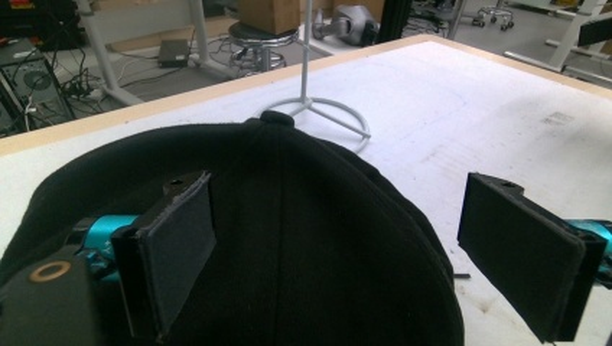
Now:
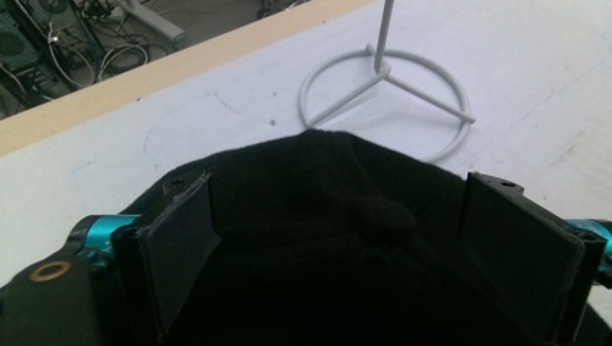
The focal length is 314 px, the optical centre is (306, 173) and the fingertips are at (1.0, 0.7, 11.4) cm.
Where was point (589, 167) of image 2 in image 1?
[444, 163]
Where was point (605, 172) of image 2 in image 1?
[454, 165]
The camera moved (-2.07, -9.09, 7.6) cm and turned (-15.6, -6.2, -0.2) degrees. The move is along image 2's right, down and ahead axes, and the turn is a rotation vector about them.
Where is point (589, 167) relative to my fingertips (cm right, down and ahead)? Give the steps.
Match in image 1: (444, 163)
Lens distortion: small
With the camera's turn undone = (444, 163) rotated by (15.6, 6.2, 0.2) degrees = (495, 72)
Parallax in y = 72 - 167 = -95 px
Pixels from centre = 72 - 173 = -101 px
Depth = (focal length * move down - pixels from centre * move ahead) / parallax = (314 * (-9.09) - (-101) * 7.6) / (-95) = (-2854.26 - (-767.6)) / (-95) = -2086.66 / (-95) = 22.0 cm
Right of the camera ~ 20.1 cm
Down from the camera ~ -0.4 cm
Offset = (right, down, depth) - fingertips = (20.1, -0.4, 22.0) - (1.0, 0.7, 11.4) = (19.1, -1.1, 10.6) cm
If I closed now, would that point be between the fingertips? no
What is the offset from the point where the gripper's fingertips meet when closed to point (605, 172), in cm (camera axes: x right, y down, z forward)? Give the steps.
Match in image 1: (454, 165)
Lens distortion: small
With the camera's turn undone = (454, 165) rotated by (15.6, 6.2, 0.2) degrees = (507, 74)
Parallax in x = 507 - 605 = -98 px
Pixels from centre = 507 - 306 = 201 px
Depth = (focal length * move right - pixels from centre * move ahead) / parallax = (314 * (-2.07) - 201 * 7.6) / (-98) = (-649.98 - 1527.6) / (-98) = -2177.58 / (-98) = 22.2 cm
Right of the camera ~ 21.3 cm
Down from the camera ~ -0.1 cm
Offset = (right, down, depth) - fingertips = (21.3, -0.1, 22.2) - (1.0, 0.7, 11.4) = (20.3, -0.8, 10.8) cm
If I closed now, would that point be between the fingertips? no
